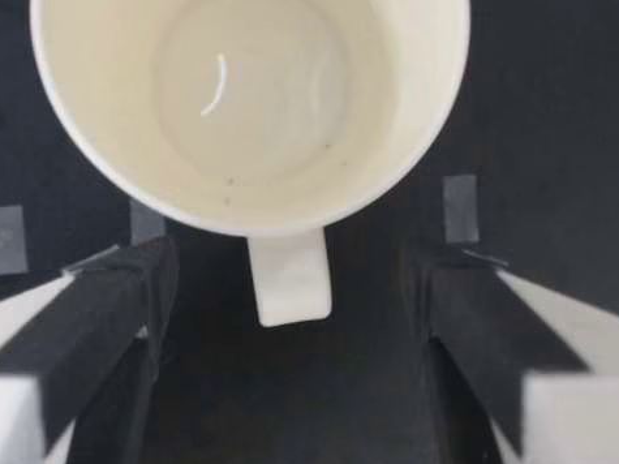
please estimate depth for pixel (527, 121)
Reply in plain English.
Maybe 0.244 m.
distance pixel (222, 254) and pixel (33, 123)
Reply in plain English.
roughly 0.065 m
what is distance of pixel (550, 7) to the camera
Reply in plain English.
Roughly 0.243 m from the viewpoint.
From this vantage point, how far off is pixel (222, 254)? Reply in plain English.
0.240 m from the camera.
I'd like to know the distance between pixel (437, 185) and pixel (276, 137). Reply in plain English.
Close to 0.048 m.
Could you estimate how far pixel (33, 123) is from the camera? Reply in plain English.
I'd say 0.234 m.
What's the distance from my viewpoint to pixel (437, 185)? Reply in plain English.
Maybe 0.242 m.
